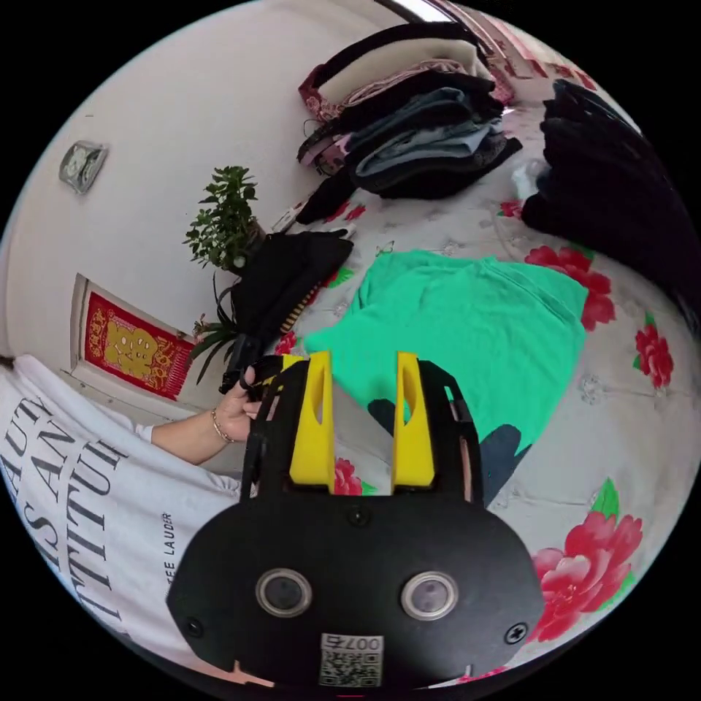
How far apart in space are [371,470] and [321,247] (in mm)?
485

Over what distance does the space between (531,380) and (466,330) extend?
0.10 m

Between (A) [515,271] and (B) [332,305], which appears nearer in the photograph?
(A) [515,271]

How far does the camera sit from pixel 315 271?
467 mm

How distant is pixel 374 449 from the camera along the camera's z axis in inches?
9.89

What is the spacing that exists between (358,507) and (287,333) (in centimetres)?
50.4

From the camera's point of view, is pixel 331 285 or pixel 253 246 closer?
pixel 331 285

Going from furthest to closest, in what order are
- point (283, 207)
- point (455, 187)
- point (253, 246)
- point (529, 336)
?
point (283, 207)
point (253, 246)
point (455, 187)
point (529, 336)

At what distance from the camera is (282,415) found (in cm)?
8.0

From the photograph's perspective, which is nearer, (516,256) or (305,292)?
(516,256)

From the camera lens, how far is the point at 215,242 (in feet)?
2.06

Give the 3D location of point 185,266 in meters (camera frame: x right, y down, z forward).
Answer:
(-1.033, -0.572, 0.963)

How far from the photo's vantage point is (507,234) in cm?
24.4

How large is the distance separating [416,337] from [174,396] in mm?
2329

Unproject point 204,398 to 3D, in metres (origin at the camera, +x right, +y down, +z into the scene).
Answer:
(-1.472, 0.410, 1.742)

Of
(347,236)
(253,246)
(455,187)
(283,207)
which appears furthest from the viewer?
(283,207)

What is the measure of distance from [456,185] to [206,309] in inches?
59.97

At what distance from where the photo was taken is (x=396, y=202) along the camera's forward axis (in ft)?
1.57

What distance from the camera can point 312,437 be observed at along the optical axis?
0.237 feet

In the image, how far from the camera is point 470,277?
0.832 ft

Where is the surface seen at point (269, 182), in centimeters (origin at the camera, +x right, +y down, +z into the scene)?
(-49.0, -105.7, 91.7)

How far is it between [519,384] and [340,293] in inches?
14.99

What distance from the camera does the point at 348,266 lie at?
472 millimetres
